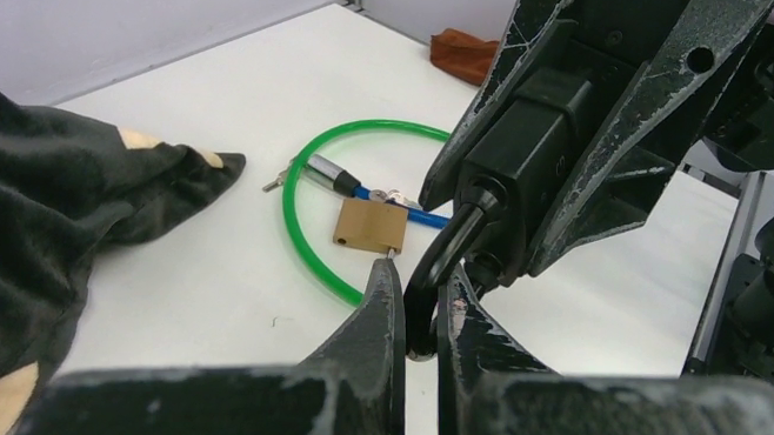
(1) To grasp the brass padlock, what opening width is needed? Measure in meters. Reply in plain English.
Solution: It's about 0.066 m across.
